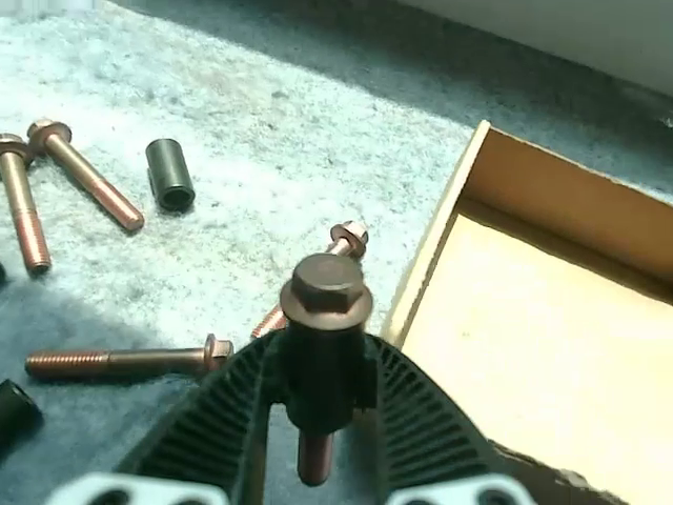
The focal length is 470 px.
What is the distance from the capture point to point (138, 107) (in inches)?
10.88

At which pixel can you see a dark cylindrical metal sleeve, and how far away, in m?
(314, 387), 0.109 m

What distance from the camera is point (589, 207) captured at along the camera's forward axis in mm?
255

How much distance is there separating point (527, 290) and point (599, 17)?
26.1cm

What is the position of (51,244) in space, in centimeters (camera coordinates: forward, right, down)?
(21.6, -13.5, -0.4)

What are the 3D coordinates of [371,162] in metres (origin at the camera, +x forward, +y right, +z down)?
(0.287, 0.014, -0.055)

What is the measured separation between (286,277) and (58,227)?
0.353 feet

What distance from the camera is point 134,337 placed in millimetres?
198

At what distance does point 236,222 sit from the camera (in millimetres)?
242

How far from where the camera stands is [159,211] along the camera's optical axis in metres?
0.237

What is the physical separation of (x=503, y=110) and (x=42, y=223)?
296mm

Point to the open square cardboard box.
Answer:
(430, 263)

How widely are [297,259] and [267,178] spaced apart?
0.183 feet

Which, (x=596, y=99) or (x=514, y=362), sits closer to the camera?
(x=514, y=362)

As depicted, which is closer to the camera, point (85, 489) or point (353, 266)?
point (85, 489)

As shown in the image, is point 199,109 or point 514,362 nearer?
point 514,362

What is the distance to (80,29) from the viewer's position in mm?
308

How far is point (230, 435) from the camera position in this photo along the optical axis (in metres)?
0.088

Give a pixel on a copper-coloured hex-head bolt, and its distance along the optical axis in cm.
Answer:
[327,295], 9.6 cm

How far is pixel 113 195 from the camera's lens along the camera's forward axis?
227 millimetres
